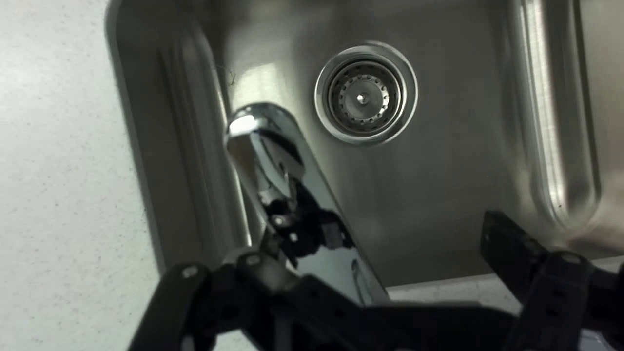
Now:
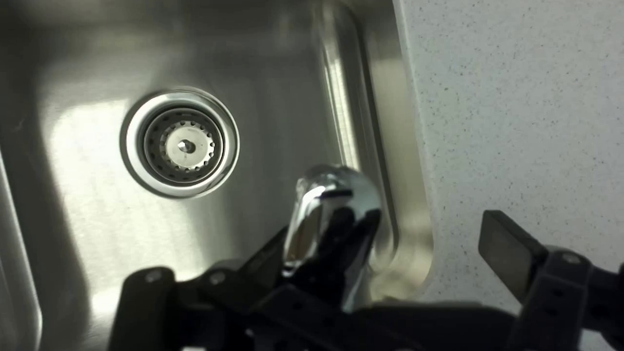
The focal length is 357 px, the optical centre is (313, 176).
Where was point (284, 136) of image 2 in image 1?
[465, 87]
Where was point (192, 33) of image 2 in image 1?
out of view
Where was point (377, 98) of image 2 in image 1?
[588, 38]
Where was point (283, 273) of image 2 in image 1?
on the gripper
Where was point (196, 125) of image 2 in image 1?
[374, 78]
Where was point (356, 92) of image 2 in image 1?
[559, 33]
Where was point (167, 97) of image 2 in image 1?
[350, 50]
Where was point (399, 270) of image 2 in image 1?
[602, 232]
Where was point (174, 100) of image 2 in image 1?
[356, 52]
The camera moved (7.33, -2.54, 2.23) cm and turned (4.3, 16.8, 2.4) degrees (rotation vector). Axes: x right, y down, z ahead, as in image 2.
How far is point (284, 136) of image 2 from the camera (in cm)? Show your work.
Match in image 1: (465, 87)
Lens distortion: small
With the camera's turn undone = (465, 87) rotated by (-4.3, -16.8, -2.4) degrees = (348, 117)
Parallax in x = 348 - 284 = 64 px
Pixels from centre = 348 - 313 = 35 px
Depth = (focal length × move right - pixels from centre × move ahead) / parallax = (357 × 7.33 - 35 × 2.23) / 64 = (2616.81 - 78.05) / 64 = 2538.76 / 64 = 39.7 cm
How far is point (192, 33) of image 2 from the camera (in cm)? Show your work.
Match in image 1: out of view, so can't triangulate
Depth by eye ≈ 37.0 cm
